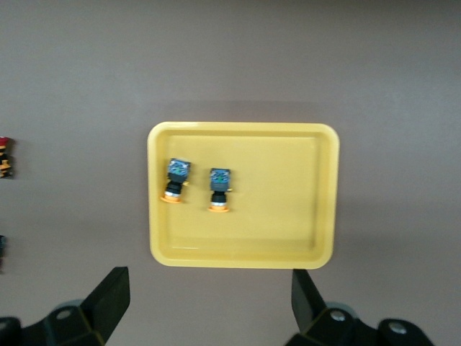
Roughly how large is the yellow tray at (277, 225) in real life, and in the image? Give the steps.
Real size ≈ 32.8 cm
Edges: (149, 193), (335, 196)
Apparent size = √((335 − 149)² + (196 − 193)²) = 186 px
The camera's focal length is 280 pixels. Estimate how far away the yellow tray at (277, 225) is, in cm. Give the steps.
Distance from the camera = focal length × real size / apparent size = 280 × 32.8 / 186 = 49.4 cm
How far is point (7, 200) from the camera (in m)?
0.536
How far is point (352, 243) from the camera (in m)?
0.529
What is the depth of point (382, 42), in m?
0.482
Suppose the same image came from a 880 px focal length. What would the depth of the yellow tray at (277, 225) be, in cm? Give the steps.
Distance from the camera = focal length × real size / apparent size = 880 × 32.8 / 186 = 155.2 cm
